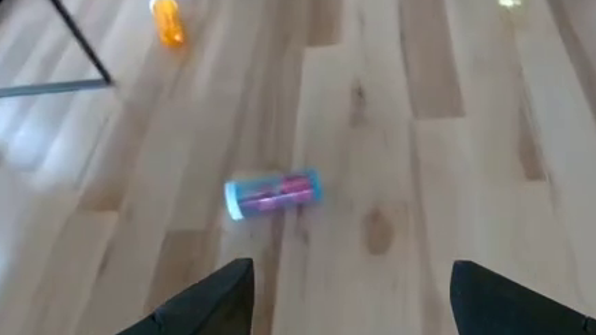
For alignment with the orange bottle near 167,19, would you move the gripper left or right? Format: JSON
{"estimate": "left"}
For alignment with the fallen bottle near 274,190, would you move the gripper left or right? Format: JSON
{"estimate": "left"}
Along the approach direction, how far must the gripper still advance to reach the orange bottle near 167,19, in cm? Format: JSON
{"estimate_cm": 39.1}
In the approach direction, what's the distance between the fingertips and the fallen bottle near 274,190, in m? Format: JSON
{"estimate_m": 0.195}
